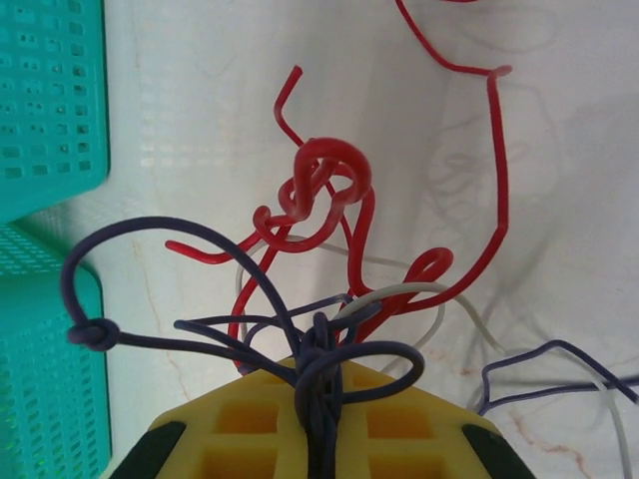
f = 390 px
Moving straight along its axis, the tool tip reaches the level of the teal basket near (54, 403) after 122 millimeters.
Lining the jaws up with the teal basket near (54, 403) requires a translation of 188 millimeters to the left and 155 millimeters down.
